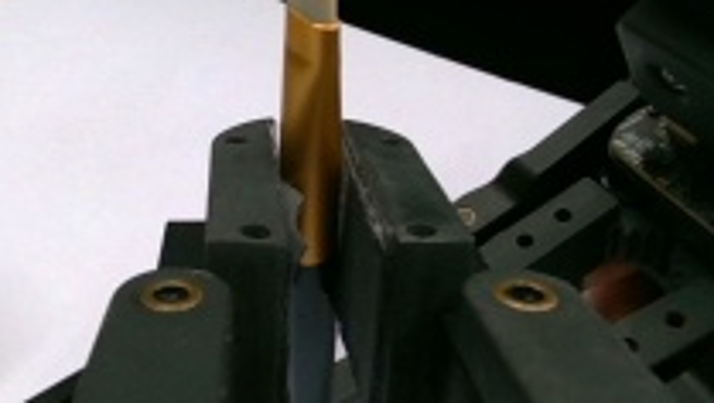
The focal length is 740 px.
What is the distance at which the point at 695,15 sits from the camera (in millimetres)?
137

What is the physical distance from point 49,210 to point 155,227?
0.153 feet

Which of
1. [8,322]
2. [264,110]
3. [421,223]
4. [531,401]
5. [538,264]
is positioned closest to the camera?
[531,401]

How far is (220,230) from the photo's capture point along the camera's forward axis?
0.08 m

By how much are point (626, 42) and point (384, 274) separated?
0.09 metres

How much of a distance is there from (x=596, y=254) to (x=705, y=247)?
2.4 cm

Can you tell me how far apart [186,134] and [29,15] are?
0.16 m

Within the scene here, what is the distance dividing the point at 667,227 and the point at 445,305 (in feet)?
0.32

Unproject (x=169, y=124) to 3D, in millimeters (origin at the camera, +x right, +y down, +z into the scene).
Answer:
(-100, -41, 382)

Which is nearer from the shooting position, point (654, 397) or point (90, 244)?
point (654, 397)

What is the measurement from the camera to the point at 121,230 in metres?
0.31

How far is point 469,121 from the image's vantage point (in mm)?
458

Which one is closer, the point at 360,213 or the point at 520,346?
the point at 520,346

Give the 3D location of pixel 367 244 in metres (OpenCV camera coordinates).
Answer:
(0.001, 0.005, 0.088)

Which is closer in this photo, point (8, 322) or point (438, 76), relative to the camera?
point (8, 322)

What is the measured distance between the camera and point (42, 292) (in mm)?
268

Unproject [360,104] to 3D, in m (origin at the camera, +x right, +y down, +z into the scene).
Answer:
(0.000, -0.058, 0.446)

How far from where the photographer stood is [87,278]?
28.0 cm

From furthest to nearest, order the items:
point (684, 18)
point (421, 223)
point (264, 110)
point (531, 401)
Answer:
point (264, 110) > point (684, 18) > point (421, 223) > point (531, 401)

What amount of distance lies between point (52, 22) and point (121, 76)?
3.10 inches

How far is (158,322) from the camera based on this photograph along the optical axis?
68 millimetres

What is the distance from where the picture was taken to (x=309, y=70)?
0.09 meters

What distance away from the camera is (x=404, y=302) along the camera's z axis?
8.3 centimetres
